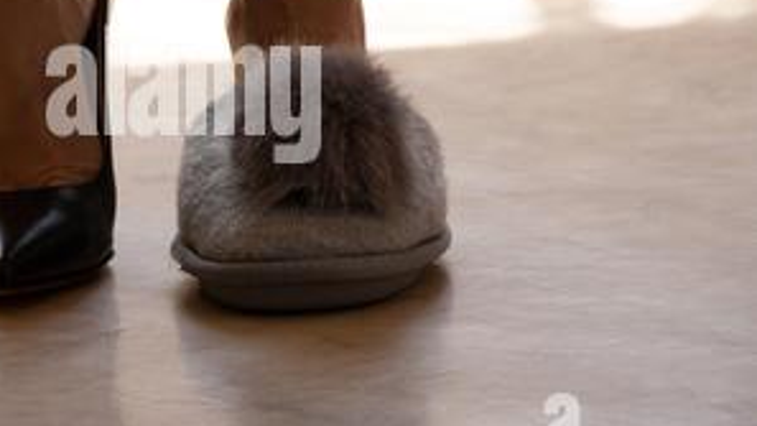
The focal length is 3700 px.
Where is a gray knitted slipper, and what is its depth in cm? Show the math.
Position in the image: (314, 202)
Endpoints: (172, 253), (439, 154)
Span in pixels = √((439 − 172)² + (253 − 154)²) = 285 px
Real span ≈ 11.3 cm
Distance from the camera = focal length × real span / span in pixels = 3700 × 11.3 / 285 = 146.7 cm
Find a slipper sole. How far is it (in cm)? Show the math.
Position in the image: (309, 276)
Endpoints: (187, 271), (444, 251)
Span in pixels = √((444 − 187)² + (271 − 251)²) = 258 px
Real span ≈ 10.2 cm
Distance from the camera = focal length × real span / span in pixels = 3700 × 10.2 / 258 = 146.3 cm
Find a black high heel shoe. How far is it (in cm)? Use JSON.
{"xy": [26, 215], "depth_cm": 149.0}
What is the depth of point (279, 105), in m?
1.461
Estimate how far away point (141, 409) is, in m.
1.391
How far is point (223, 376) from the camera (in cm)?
141.6
